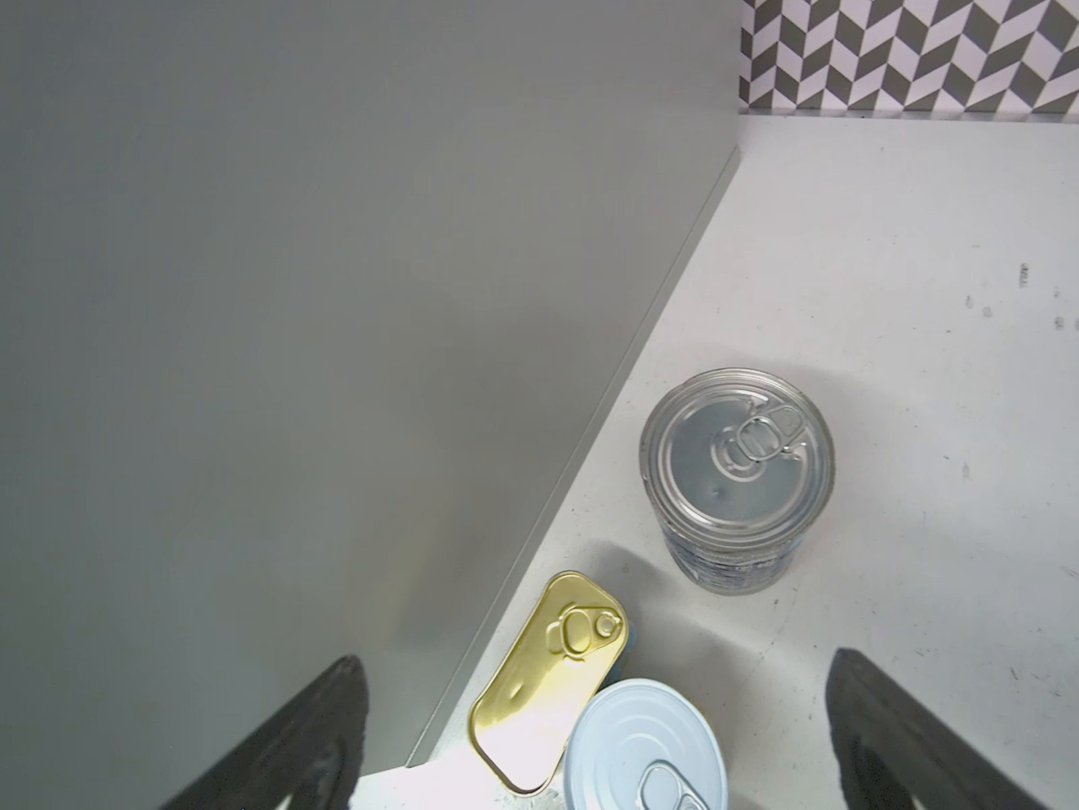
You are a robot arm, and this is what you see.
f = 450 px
### Exceeds 0.06 m in width: the gold-topped SPAM tin near (564, 653)? (yes/no)
No

### How far off is the gold-topped SPAM tin near (564, 653) from whoever took this picture in metres? A rough figure will do.
About 0.25 m

### So how far away from us is the white lid near (640, 727) in this picture in metres? A rough figure will do.
About 0.22 m

